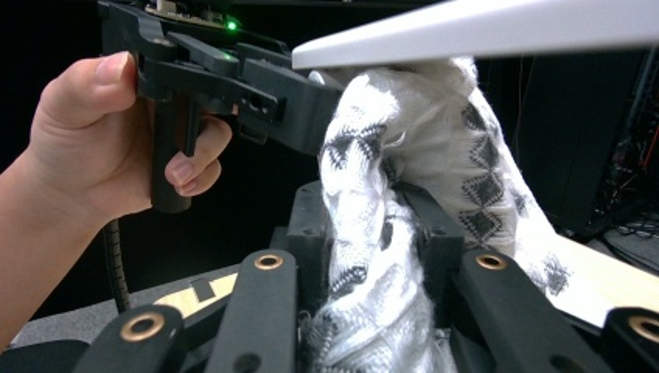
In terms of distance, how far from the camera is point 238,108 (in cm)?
12.5

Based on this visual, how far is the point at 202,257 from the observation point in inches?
48.01

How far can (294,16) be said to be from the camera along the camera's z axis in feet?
3.438

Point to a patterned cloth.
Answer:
[356, 205]

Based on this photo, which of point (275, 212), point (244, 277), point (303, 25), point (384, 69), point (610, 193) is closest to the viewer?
point (244, 277)

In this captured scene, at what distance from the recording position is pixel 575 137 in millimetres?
1456

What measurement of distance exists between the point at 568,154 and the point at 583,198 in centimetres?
21.8

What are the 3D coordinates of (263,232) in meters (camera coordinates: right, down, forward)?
(-0.251, 0.176, 1.293)

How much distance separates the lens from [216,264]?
1.255 metres

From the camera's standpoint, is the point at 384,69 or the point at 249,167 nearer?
the point at 384,69

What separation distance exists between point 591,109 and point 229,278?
160.3 centimetres

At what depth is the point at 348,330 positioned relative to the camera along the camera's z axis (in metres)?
0.066

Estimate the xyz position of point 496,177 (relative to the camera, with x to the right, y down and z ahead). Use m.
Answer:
(0.047, -0.002, 0.095)

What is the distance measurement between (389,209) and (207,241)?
1.221 metres

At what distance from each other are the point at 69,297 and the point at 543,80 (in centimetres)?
197.2

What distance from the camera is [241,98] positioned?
12.2 centimetres

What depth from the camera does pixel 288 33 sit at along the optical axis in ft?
3.501
